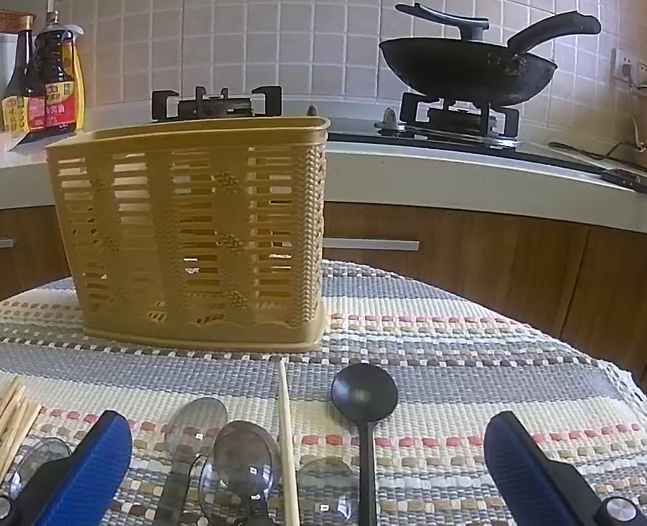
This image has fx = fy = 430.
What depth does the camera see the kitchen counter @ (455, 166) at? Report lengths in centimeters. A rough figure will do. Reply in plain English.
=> Looking through the camera, the kitchen counter @ (455, 166) is about 41 centimeters away.
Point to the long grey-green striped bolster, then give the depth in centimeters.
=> This image doesn't seem to have a long grey-green striped bolster in it.
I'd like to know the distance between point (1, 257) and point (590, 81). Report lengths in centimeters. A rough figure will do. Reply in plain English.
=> In the real scene, point (1, 257) and point (590, 81) are separated by 131 centimeters, point to point.
